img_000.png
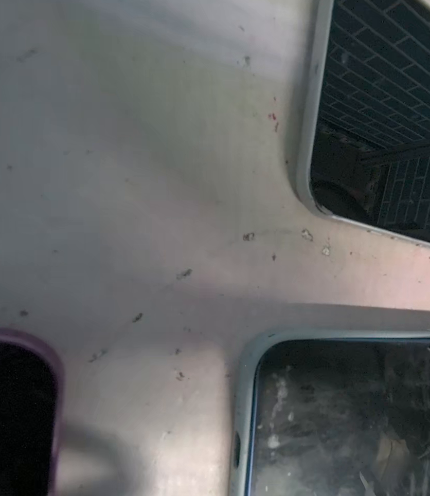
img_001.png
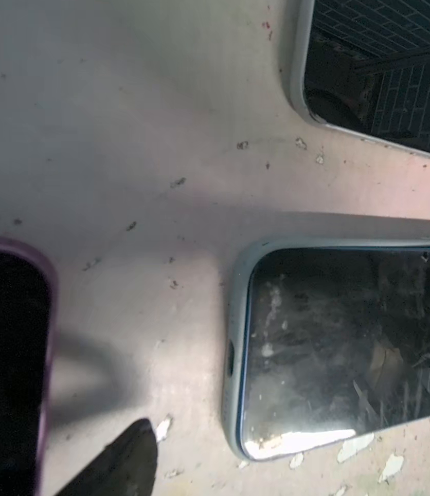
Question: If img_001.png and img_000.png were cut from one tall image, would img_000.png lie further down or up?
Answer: up

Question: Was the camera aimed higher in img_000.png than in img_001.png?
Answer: yes

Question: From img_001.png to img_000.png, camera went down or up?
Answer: up

